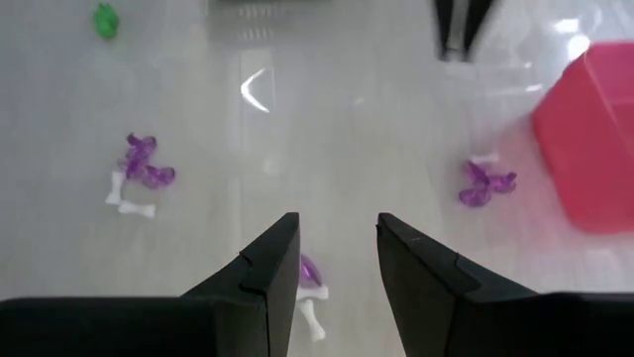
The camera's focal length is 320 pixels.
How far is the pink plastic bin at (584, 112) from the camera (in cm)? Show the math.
True size ≈ 12.1 cm
Edges: (582, 55), (582, 229)
Size in pixels = 229 − 55 = 174 px
Distance = focal length × true size / size in pixels = 320 × 12.1 / 174 = 22.3 cm
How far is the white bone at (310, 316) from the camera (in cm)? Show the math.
True size ≈ 2.5 cm
Edges: (304, 301), (320, 339)
Size in pixels = √((320 − 304)² + (339 − 301)²) = 41 px
Distance = focal length × true size / size in pixels = 320 × 2.5 / 41 = 19.5 cm
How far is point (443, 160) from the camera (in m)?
0.252
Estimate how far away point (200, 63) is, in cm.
27.7
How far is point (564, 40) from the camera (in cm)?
30.4
